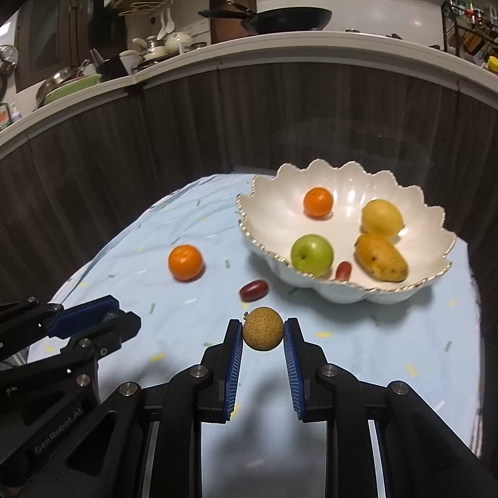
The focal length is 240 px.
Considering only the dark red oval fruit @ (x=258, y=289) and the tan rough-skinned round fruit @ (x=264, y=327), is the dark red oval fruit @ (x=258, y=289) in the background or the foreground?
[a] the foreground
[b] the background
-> b
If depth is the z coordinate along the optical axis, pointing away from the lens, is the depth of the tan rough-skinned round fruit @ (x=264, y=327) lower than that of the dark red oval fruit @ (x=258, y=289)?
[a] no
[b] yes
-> b
